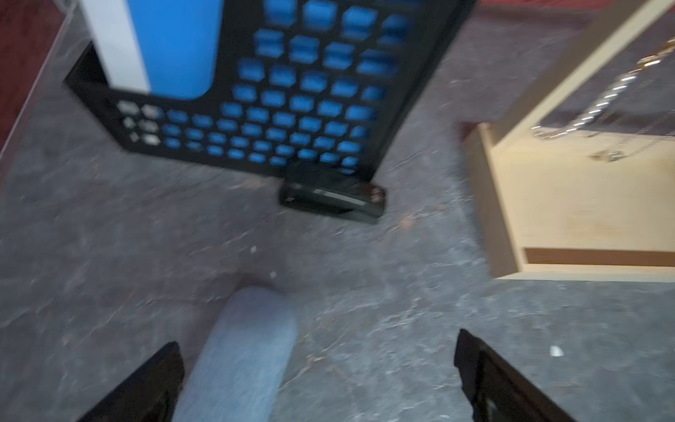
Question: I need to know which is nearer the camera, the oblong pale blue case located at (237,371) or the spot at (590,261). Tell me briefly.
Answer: the oblong pale blue case located at (237,371)

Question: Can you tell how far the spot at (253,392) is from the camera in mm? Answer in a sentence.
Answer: I'd estimate 196 millimeters.

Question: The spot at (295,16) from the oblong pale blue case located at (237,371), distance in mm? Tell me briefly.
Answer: Just about 212 millimeters.

